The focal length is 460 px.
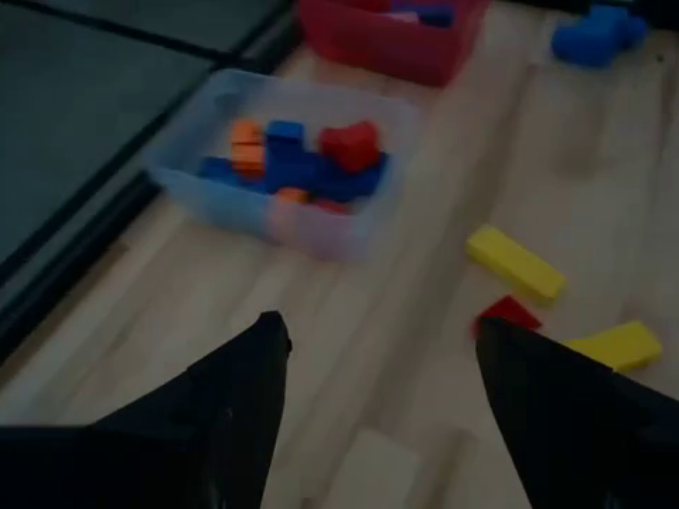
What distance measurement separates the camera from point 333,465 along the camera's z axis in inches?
10.91

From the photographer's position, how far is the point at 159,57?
2.12m

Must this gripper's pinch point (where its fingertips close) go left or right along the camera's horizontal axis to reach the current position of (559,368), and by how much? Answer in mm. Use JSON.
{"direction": "right", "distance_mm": 25}

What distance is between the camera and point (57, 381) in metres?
0.32

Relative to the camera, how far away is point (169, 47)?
2158mm

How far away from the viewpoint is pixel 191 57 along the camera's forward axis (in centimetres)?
209.8

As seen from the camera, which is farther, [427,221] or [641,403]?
[427,221]

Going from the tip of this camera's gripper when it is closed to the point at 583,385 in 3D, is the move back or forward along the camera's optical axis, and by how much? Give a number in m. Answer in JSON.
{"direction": "back", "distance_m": 0.040}

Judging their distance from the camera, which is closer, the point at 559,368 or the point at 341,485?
the point at 559,368

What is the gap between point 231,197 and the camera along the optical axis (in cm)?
33.5

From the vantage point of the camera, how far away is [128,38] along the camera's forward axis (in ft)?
7.31

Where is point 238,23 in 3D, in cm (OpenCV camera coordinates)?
(-49.5, -113.1, 224.8)

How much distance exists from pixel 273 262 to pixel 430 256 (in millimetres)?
124

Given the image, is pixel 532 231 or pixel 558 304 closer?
pixel 558 304

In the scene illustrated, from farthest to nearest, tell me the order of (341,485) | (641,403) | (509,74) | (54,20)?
(54,20)
(509,74)
(341,485)
(641,403)

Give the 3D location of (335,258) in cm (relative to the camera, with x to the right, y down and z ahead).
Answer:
(-0.3, 0.3, 36.0)

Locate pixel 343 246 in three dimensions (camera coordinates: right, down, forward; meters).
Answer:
(0.003, -0.006, 0.341)

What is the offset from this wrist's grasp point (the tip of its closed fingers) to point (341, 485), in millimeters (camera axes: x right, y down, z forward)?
(-11, 118, 162)

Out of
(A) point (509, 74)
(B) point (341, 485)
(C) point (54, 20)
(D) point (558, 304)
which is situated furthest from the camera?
(C) point (54, 20)

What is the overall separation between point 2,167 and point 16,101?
421mm

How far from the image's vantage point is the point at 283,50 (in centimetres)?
51.7

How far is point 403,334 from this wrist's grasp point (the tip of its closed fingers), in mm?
219

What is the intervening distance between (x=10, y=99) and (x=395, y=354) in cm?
234.0

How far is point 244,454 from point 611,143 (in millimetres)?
451

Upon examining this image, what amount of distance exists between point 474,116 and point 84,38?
2.45 metres

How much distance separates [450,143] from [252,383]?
1.288ft

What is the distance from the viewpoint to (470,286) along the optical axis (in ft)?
1.12
